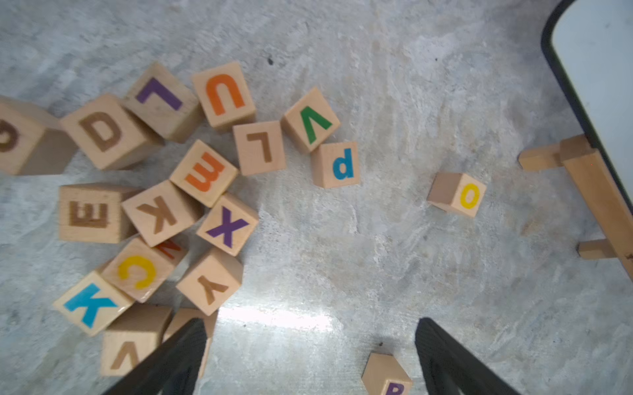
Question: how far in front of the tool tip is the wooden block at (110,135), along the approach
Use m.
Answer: About 0.066 m.

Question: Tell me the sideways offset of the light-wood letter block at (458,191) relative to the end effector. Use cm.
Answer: Close to 12.5 cm right.

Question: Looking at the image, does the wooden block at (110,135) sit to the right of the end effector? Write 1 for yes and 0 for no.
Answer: 0

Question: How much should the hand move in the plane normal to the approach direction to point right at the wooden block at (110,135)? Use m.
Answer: It's 0.114 m left and 0.063 m up.

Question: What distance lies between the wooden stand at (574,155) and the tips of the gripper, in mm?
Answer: Approximately 256 mm.

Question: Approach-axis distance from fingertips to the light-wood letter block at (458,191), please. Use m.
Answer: The light-wood letter block at (458,191): 0.110 m.

